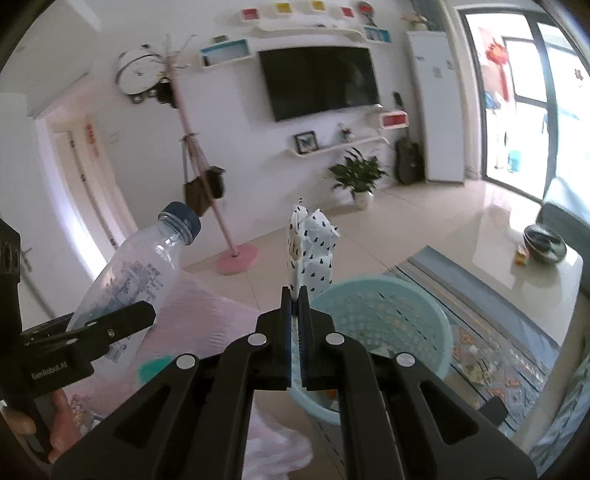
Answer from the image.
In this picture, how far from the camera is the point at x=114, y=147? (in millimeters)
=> 1203 millimeters.
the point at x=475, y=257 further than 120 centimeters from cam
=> Nope.
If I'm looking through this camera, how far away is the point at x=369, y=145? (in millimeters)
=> 1939 millimeters.
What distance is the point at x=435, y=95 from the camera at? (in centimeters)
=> 158.8 centimeters.
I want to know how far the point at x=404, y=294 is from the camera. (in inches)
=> 14.0 inches.
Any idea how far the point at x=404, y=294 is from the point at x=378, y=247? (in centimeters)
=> 118.7 centimeters.
